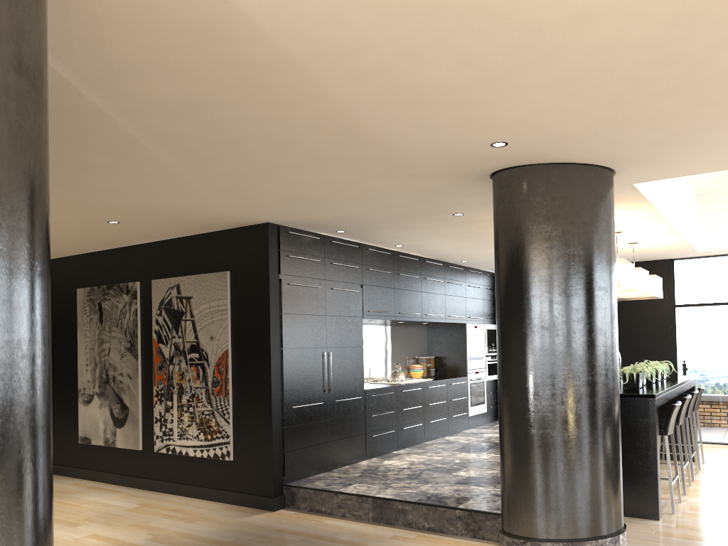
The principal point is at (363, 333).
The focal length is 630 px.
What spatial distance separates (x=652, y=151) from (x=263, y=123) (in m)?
2.46

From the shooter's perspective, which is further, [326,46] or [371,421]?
[371,421]

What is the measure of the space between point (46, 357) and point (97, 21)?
146 cm

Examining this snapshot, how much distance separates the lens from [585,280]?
13.9 feet

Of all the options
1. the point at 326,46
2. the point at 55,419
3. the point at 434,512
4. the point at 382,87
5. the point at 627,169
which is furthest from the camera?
the point at 55,419

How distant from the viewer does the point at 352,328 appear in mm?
7054

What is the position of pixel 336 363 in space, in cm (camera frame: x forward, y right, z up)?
(678, -30, -33)

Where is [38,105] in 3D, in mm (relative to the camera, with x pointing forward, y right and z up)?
(1429, -742, 518)

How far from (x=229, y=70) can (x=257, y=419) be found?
389cm

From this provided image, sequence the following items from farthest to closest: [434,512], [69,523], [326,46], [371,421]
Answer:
[371,421], [69,523], [434,512], [326,46]

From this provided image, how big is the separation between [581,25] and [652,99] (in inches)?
38.2

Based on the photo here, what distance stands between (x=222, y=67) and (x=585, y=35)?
1487mm

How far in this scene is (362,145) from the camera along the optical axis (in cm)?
375

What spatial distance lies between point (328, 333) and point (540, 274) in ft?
9.67

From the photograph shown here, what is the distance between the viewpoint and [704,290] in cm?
921

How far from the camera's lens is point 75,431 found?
7.69 meters

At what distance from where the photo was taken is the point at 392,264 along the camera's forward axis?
784cm

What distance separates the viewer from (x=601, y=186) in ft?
14.1

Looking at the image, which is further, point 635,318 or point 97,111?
point 635,318

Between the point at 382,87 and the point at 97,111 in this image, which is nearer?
the point at 382,87

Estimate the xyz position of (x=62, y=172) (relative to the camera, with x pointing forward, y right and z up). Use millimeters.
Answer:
(4175, -2007, 1069)

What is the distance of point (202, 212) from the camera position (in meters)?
5.48

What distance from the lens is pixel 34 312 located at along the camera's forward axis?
1.39 meters
